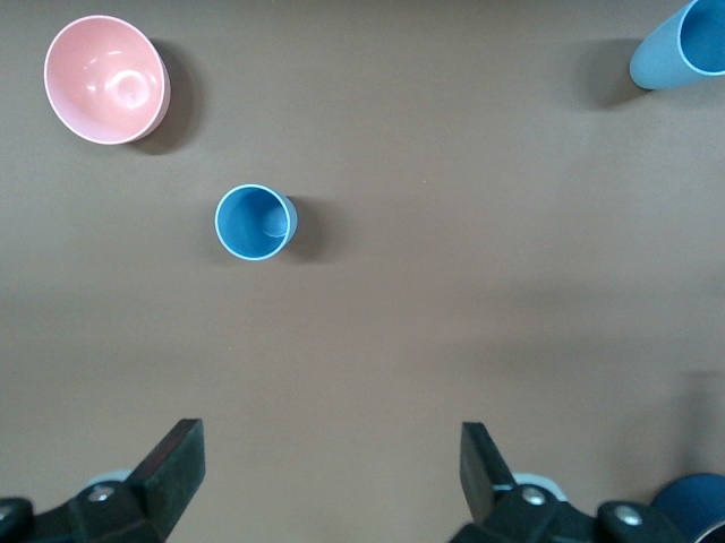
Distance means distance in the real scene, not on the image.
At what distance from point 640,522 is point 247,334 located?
53.7cm

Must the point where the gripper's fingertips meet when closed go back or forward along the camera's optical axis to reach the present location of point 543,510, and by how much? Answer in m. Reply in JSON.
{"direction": "back", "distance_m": 0.065}

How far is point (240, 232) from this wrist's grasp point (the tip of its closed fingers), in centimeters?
38.4

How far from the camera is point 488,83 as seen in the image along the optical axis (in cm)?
51.8

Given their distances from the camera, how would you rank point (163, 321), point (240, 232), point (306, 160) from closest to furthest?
point (240, 232)
point (306, 160)
point (163, 321)

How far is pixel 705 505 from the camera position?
0.54 meters

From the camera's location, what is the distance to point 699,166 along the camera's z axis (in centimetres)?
52.7

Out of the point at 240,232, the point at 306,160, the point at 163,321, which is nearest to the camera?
the point at 240,232

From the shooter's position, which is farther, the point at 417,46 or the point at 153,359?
the point at 153,359

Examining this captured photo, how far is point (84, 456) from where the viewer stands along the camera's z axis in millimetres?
623

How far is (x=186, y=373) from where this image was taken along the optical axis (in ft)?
1.95

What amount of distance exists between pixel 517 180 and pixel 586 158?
86 mm

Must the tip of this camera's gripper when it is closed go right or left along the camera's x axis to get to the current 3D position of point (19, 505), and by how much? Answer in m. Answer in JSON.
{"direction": "left", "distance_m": 0.068}

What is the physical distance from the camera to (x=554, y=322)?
1.859ft

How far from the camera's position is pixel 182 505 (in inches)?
5.28

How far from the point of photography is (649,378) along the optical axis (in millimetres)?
576

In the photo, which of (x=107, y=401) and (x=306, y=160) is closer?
(x=306, y=160)

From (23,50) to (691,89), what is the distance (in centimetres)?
80.3

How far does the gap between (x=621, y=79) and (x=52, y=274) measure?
2.483ft

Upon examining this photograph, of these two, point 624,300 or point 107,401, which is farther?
point 107,401

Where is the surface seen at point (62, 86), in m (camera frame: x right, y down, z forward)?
(-0.343, -0.212, 0.492)

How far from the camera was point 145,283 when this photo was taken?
1.887ft

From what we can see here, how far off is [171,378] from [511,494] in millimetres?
584

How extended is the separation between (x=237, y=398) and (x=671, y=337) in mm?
581

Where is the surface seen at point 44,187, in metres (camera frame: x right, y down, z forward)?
(-0.412, -0.111, 0.557)

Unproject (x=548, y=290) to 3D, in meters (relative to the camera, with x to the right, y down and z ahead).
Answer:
(0.235, 0.022, 0.559)

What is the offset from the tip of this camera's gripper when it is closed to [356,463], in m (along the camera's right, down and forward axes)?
(-0.002, 0.206, 0.447)
